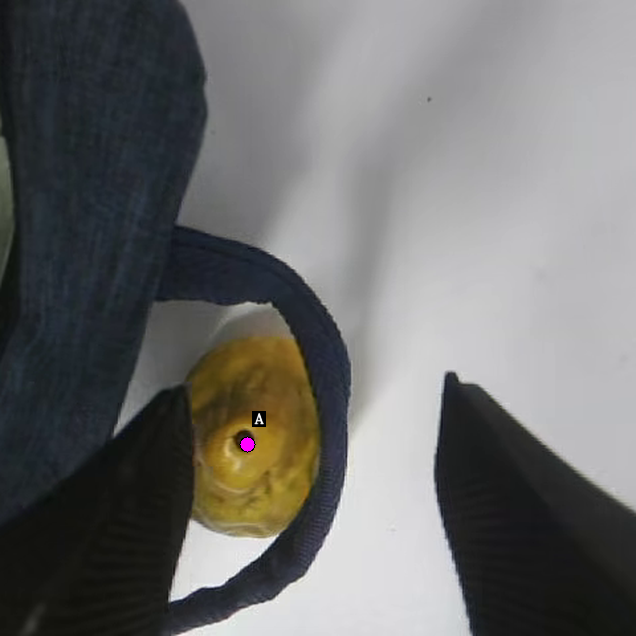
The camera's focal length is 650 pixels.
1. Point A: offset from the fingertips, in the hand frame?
left by 2.0 cm, down by 5.3 cm and forward by 6.5 cm
